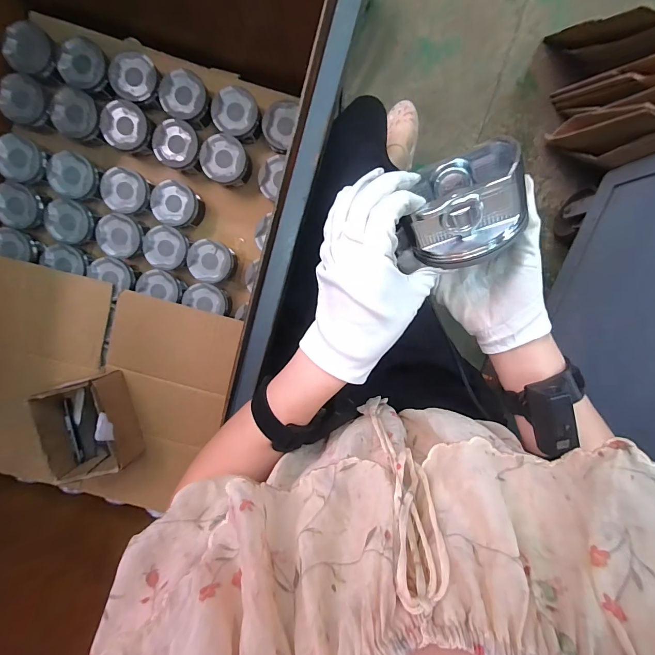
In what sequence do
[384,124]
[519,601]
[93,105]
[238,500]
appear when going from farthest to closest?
[93,105] → [384,124] → [238,500] → [519,601]

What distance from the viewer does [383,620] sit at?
17.0 centimetres

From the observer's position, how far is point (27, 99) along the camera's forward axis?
68.5 cm

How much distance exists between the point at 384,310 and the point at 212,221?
64.0 cm

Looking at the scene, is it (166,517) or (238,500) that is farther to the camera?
(166,517)

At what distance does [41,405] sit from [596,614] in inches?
34.46

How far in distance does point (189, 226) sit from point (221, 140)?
0.193 metres

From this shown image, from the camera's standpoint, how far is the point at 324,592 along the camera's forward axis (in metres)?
0.185

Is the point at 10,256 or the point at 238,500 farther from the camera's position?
the point at 10,256

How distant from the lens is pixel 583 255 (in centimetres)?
81.7

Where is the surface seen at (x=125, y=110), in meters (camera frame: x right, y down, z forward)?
(-0.411, -0.440, 0.686)

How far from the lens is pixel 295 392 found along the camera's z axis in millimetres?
289

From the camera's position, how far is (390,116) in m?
0.830

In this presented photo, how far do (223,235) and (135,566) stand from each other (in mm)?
659

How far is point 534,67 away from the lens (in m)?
0.959

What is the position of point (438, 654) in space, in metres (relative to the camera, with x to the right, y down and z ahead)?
(0.052, 0.154, 0.159)

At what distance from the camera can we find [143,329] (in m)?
0.745

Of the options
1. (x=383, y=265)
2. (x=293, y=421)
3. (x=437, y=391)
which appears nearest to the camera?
(x=383, y=265)

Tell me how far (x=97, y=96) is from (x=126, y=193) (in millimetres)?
217

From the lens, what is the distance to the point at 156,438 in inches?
31.51

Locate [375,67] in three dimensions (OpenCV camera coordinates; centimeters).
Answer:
(13.7, -73.7, 95.8)

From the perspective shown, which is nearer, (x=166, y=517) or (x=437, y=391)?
(x=166, y=517)

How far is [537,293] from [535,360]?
6.7 cm
